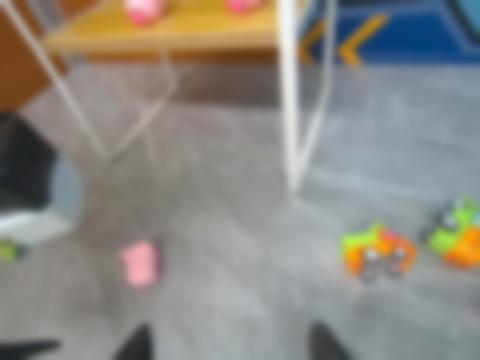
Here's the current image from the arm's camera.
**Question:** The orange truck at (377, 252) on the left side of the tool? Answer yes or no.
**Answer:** no

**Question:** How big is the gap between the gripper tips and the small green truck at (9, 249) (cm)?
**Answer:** about 33.1 centimeters

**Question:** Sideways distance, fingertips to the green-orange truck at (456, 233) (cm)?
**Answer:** 18.4 centimeters right

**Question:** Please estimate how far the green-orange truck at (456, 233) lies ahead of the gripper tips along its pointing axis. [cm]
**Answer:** about 10.6 centimeters

